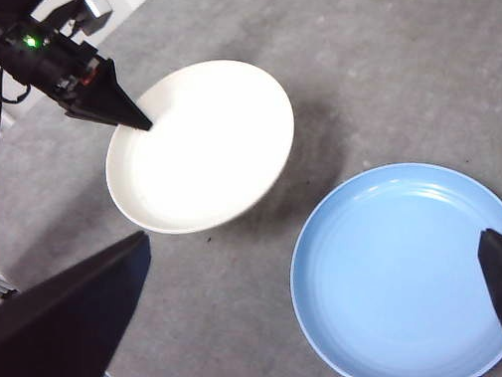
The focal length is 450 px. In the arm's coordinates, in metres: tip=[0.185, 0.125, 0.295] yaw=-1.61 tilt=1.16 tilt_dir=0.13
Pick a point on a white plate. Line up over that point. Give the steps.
White plate: pixel (202, 148)
Spot straight below the gripper: below the image
Error right in the image ≈ -0.193 m
Error up in the image ≈ 0.249 m
Image right, in the arm's axes = (cos(yaw), sin(yaw)) = (cos(-1.61), sin(-1.61)) = (-0.039, -0.999)
Image up, in the arm's axes = (-sin(yaw), cos(yaw)) = (0.999, -0.039)
Move = error right × image right + error up × image up = -0.193 × (-0.039, -0.999) + 0.249 × (0.999, -0.039) = (0.256, 0.183) m
Goal = tip + move = (0.185, 0.125) + (0.256, 0.183) = (0.441, 0.308) m
Distance to move = √(0.256² + 0.183²) = 0.315 m
Lined up already (within 0.02 m)? 0.315 ≥ 0.02, so no
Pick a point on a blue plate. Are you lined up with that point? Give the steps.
Blue plate: pixel (412, 268)
Spot straight below the gripper: below the image
Error right in the image ≈ -0.007 m
Error up in the image ≈ 0.124 m
Image right, in the arm's axes = (cos(yaw), sin(yaw)) = (cos(-1.61), sin(-1.61)) = (-0.039, -0.999)
Image up, in the arm's axes = (-sin(yaw), cos(yaw)) = (0.999, -0.039)
Move = error right × image right + error up × image up = -0.007 × (-0.039, -0.999) + 0.124 × (0.999, -0.039) = (0.124, 0.002) m
Goal = tip + move = (0.185, 0.125) + (0.124, 0.002) = (0.309, 0.127) m
Distance to move = √(0.124² + 0.002²) = 0.124 m
Lined up (within 0.02 m)? 0.124 ≥ 0.02, so no
